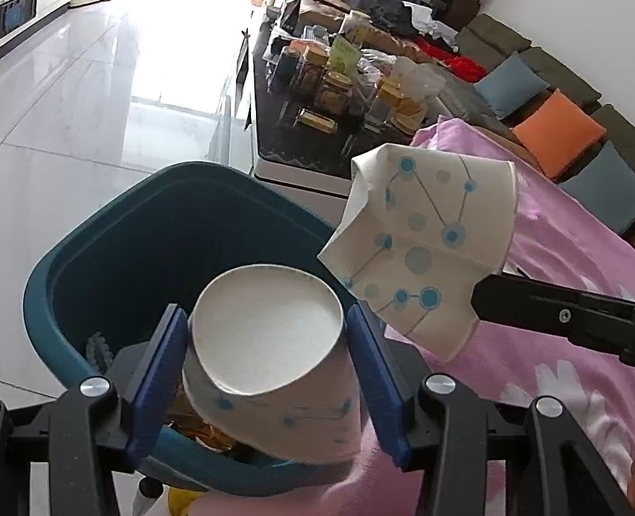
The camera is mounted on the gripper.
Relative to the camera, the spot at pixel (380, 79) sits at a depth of 101cm.
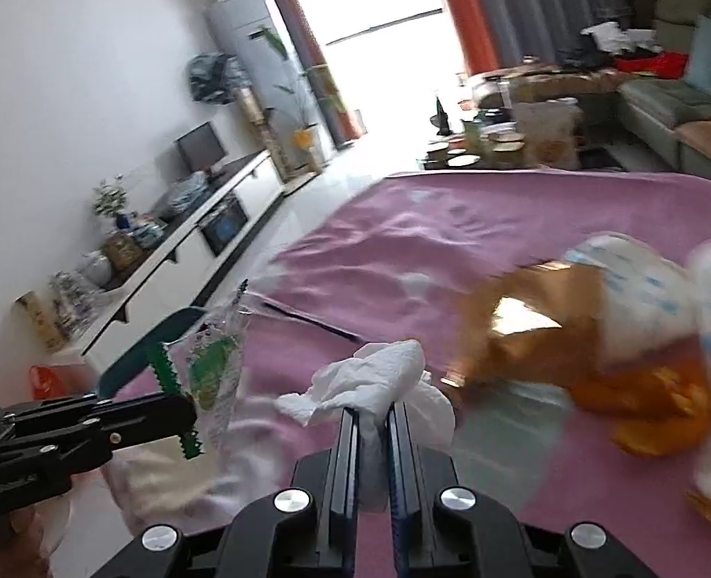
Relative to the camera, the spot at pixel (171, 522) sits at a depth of 20cm.
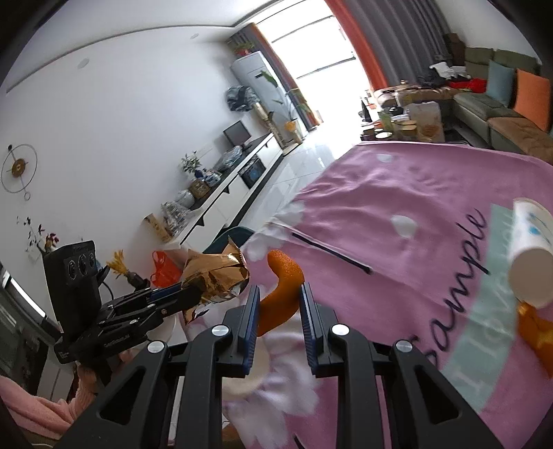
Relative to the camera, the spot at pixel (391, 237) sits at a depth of 19cm.
